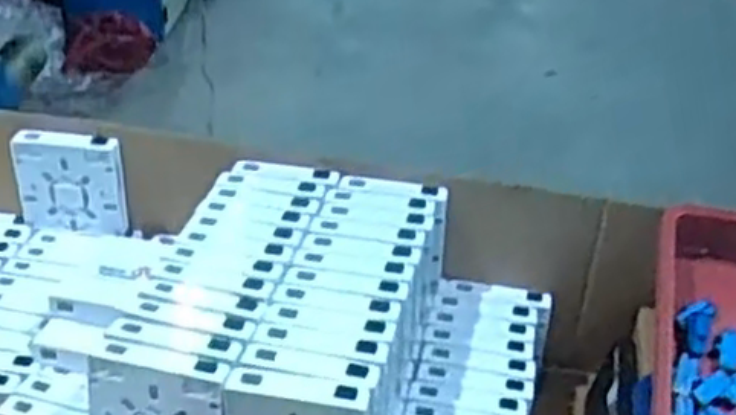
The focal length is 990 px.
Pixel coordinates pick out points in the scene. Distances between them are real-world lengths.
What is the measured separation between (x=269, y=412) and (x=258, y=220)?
0.589 ft

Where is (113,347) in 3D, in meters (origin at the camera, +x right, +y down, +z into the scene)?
(-0.155, 0.085, 0.600)

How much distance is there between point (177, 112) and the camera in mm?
2923

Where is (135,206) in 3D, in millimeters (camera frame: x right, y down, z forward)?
(-198, -1, 841)

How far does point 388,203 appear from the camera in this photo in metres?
0.751

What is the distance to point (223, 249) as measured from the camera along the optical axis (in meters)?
0.693

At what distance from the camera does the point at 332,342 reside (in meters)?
0.618

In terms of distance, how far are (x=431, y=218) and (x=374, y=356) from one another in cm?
16.4

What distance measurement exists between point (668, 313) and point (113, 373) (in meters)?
0.377

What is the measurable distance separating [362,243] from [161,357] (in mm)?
178

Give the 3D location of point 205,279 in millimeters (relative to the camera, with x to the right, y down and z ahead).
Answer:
(-110, 49, 665)

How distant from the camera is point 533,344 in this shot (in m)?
0.755

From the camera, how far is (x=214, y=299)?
64.6 cm

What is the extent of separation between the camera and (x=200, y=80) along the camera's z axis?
9.578ft

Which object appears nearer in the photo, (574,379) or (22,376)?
(22,376)

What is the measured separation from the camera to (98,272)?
73.9cm

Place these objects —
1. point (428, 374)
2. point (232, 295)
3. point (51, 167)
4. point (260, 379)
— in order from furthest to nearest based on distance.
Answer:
point (51, 167) > point (428, 374) > point (232, 295) > point (260, 379)

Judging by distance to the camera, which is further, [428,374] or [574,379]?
[574,379]

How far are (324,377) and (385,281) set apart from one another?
0.105 m

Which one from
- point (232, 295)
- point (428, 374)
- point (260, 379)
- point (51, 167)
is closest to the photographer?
point (260, 379)

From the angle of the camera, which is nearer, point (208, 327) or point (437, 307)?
point (208, 327)

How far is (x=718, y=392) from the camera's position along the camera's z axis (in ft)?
2.235

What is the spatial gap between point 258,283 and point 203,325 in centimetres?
5.5
